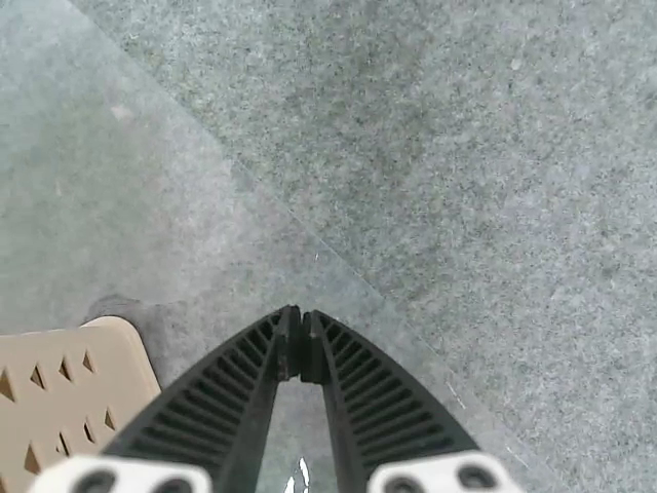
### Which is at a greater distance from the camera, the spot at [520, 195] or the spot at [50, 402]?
the spot at [520, 195]

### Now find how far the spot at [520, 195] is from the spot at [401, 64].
about 3.7in

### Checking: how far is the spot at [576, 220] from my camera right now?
about 9.4in

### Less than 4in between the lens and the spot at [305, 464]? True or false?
false

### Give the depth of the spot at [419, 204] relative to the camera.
about 9.6in

